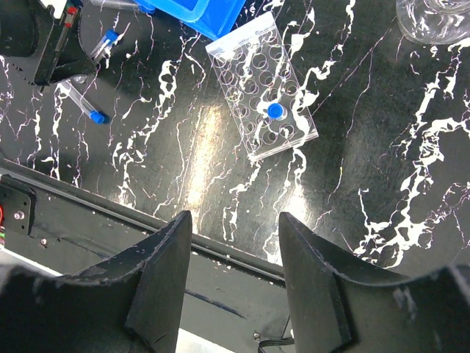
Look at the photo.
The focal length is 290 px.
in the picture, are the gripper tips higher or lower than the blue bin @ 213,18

Lower.

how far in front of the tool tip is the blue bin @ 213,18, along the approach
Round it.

22 centimeters.

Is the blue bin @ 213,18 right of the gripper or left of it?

Left.

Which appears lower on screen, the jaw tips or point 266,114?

The jaw tips.

